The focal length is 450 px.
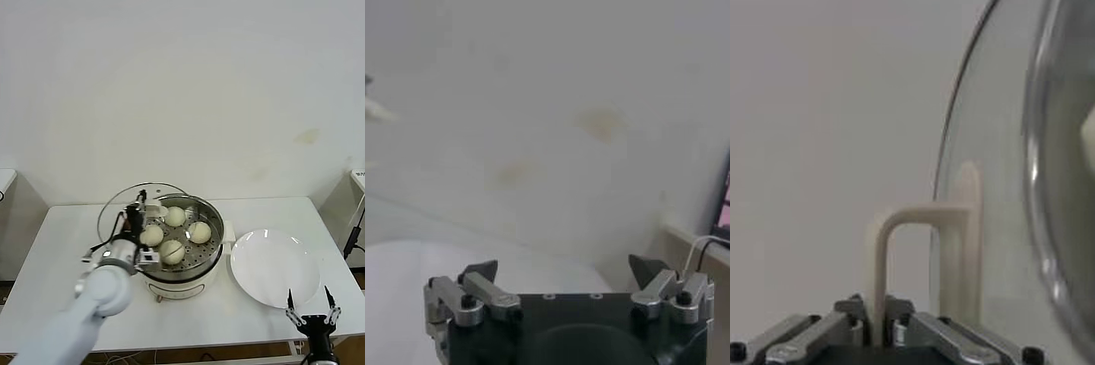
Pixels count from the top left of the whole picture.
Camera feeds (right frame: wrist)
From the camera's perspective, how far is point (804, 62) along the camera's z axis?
0.51m

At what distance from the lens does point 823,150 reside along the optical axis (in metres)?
0.51

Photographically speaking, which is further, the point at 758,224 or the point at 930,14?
the point at 930,14

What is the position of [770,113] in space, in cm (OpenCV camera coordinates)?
(-16.4, -7.9, 50.4)

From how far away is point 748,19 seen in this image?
0.51 m

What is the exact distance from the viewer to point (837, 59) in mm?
519

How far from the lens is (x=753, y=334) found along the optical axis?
48.0 cm

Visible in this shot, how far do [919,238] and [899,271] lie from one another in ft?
0.14

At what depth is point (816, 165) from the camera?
50.6cm

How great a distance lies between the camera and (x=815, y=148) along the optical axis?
0.51 m

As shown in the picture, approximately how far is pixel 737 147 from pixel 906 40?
0.23m

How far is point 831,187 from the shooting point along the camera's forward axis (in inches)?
19.92

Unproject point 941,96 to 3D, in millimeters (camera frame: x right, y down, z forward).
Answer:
(32, -98, 532)

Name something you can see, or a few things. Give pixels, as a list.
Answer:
- lid (997,144)

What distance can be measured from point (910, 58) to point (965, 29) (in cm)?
7.3

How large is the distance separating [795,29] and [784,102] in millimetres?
87
